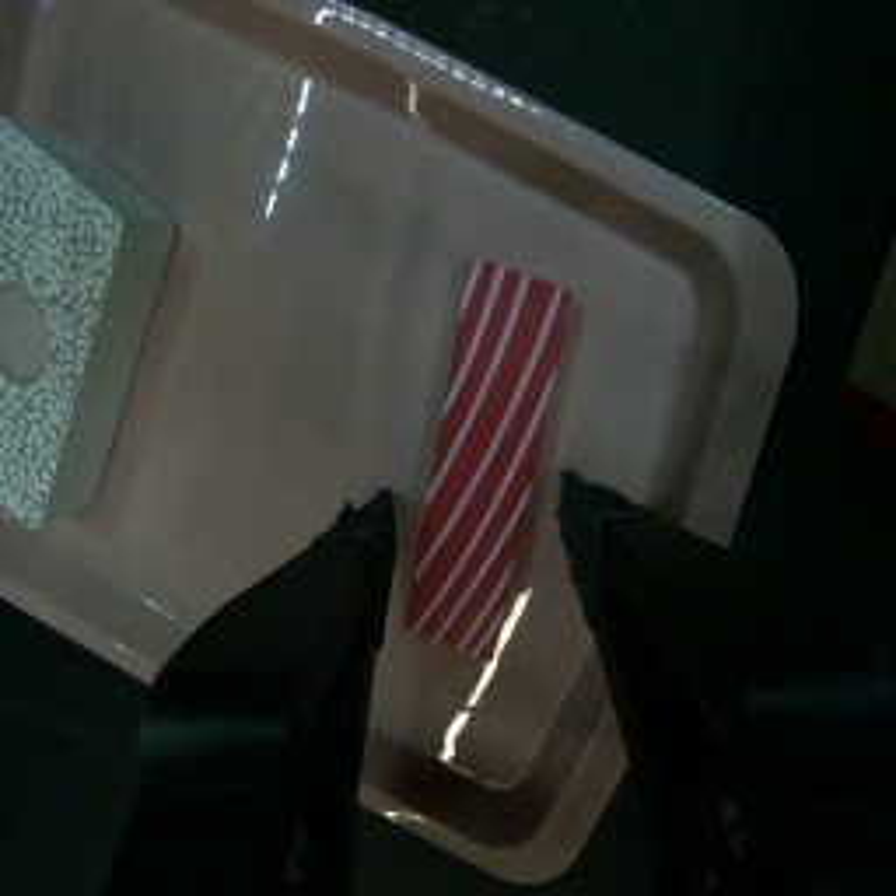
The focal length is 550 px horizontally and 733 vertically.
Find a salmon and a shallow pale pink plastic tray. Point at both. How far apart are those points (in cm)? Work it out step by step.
Salmon: pixel (495, 453), depth ≈ 14.8 cm
Shallow pale pink plastic tray: pixel (698, 320), depth ≈ 14.2 cm
Difference in the image plane ≈ 5.8 cm
Depth difference = 14.8 - 14.2 = 0.6 cm
Distance = √(difference in the image plane² + depth difference²) = √(5.8² + 0.6²) = 5.8 cm
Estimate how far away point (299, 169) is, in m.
0.158
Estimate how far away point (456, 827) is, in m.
0.171
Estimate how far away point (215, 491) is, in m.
0.179
